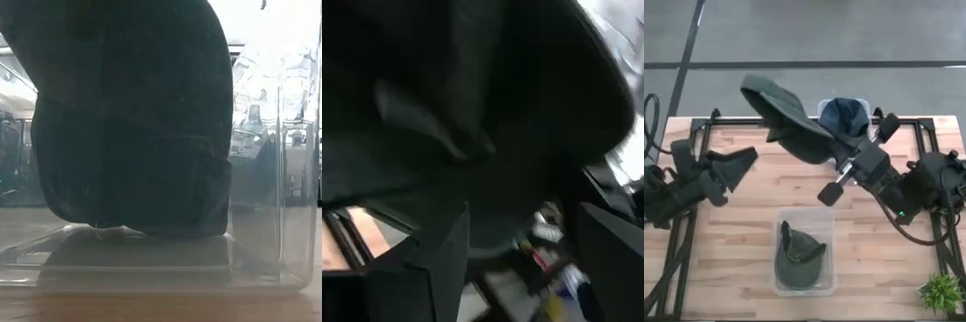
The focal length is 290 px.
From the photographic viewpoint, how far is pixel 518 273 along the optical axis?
120.2 centimetres

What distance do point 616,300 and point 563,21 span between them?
0.126m

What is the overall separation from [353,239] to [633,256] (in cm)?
91.1

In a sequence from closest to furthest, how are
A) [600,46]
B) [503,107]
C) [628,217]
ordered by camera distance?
[600,46], [503,107], [628,217]

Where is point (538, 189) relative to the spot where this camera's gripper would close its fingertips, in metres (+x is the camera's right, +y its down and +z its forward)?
(0.027, 0.002, 0.119)

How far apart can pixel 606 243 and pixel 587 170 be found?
0.166 m

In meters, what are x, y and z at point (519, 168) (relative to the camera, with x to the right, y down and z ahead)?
(0.027, 0.006, 0.215)

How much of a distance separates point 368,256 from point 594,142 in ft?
2.715

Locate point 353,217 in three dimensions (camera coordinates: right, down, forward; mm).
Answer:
(-402, 178, 925)

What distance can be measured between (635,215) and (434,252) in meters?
0.246

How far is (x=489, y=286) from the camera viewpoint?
0.998 meters

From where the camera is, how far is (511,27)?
15.0 centimetres

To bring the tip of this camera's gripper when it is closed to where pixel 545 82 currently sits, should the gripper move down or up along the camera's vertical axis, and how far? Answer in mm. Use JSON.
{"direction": "up", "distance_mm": 66}

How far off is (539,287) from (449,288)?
0.949 meters

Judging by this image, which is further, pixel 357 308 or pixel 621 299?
pixel 621 299

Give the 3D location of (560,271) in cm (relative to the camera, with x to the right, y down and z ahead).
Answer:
(24.3, 34.6, 88.8)

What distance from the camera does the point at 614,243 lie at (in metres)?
0.075

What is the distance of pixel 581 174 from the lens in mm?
217

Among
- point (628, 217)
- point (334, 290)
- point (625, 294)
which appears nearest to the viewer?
point (334, 290)

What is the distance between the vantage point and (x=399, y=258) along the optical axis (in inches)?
2.55

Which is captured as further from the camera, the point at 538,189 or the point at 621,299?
the point at 538,189

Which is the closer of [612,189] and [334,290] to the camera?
[334,290]

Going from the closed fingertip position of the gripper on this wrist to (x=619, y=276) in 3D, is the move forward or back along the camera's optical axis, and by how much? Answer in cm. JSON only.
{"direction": "back", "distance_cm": 3.5}

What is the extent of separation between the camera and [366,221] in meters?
0.964

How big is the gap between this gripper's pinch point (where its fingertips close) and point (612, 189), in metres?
0.165

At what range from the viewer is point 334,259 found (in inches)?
29.94

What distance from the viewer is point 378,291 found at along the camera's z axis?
0.130 ft
